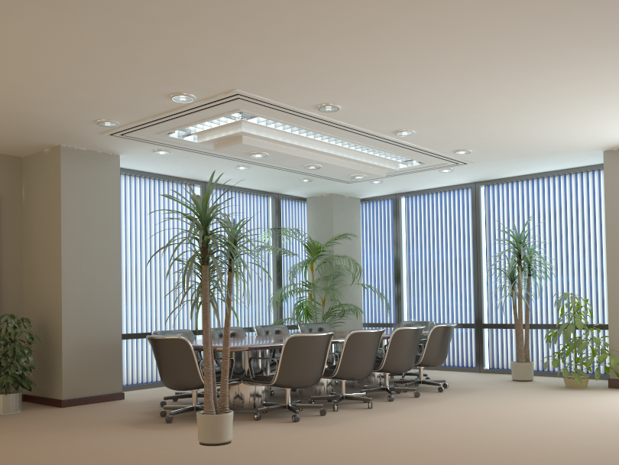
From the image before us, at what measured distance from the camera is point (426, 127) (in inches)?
294

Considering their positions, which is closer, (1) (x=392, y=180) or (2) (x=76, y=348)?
(2) (x=76, y=348)

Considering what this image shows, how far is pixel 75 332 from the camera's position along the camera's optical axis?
7.83 meters

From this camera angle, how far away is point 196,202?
14.5 ft

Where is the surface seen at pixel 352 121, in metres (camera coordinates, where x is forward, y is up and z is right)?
(7.19, 1.15, 0.45)

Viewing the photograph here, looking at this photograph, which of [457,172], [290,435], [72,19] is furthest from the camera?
[457,172]

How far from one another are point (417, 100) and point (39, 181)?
468 centimetres

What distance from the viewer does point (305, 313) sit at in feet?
36.9

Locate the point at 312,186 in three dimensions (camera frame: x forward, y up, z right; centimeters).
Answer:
(1098, 74, 6)

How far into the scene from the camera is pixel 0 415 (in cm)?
712

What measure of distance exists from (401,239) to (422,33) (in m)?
7.09

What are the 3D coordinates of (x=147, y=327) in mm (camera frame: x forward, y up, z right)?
(9486, -1350, -2292)

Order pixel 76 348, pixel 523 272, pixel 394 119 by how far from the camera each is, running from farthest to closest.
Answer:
pixel 523 272
pixel 76 348
pixel 394 119

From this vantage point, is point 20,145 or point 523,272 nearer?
point 20,145

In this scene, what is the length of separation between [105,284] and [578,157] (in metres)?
6.38

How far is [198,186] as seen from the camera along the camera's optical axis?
34.2ft

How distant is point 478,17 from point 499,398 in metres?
4.66

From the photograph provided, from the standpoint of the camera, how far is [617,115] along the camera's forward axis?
280 inches

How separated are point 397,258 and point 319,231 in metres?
1.46

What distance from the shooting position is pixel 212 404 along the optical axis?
177 inches

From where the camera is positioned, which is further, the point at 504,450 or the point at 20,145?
the point at 20,145

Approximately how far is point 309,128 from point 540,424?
3.83 m

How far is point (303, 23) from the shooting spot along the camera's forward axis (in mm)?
4702
